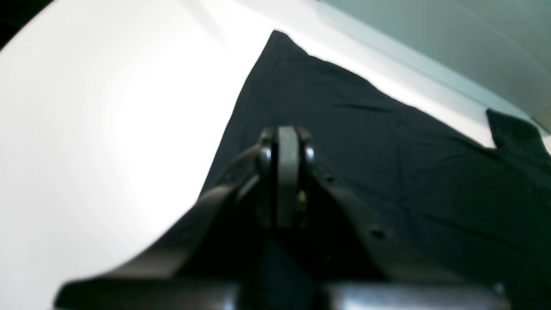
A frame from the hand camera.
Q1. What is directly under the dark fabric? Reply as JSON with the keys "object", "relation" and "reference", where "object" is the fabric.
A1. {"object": "dark fabric", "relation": "on", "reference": "white surface"}

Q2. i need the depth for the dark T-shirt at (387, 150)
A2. 0.330 metres

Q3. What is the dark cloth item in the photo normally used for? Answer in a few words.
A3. Probably wearing, as clothing

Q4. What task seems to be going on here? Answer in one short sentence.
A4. The gripper seems to be handling a dark garment, perhaps to fold or spread it.

